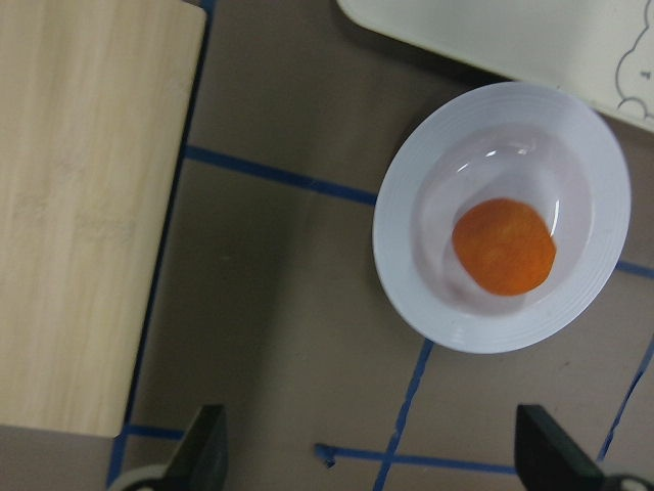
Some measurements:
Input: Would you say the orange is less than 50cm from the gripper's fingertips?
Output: yes
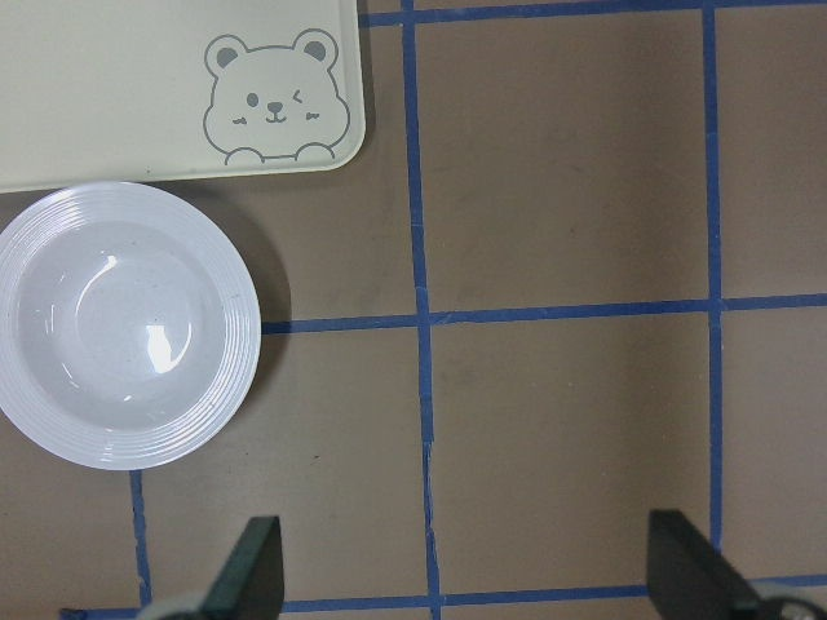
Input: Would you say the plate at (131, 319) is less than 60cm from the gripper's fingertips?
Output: yes
